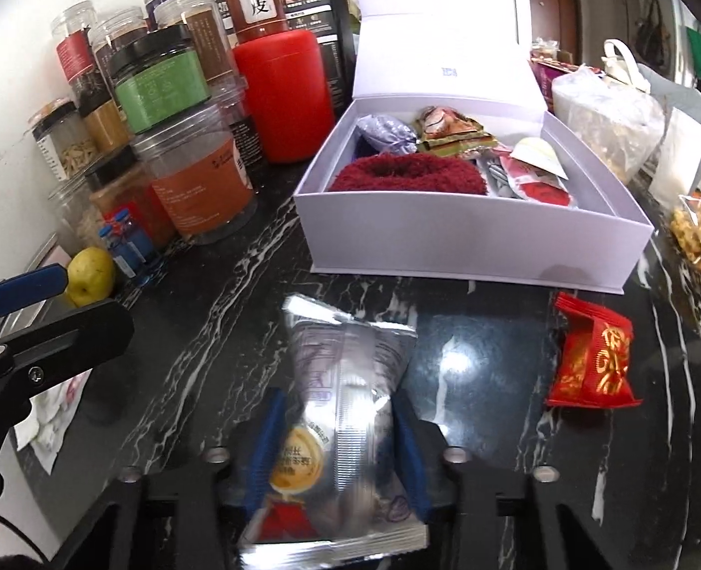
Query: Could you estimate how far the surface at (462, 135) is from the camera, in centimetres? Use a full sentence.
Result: The estimated depth of the surface at (462, 135) from the camera is 24.6 centimetres.
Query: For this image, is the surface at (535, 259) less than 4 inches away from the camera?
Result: No
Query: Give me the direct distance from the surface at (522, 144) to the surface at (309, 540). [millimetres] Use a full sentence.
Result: The straight-line distance between the surface at (522, 144) and the surface at (309, 540) is 329 millimetres.
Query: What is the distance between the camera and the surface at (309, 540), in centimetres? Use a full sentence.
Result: From where the picture was taken, the surface at (309, 540) is about 6.9 centimetres away.
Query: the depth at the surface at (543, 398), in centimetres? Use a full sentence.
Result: The surface at (543, 398) sits 12.4 centimetres from the camera.
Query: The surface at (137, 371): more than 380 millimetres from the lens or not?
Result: No
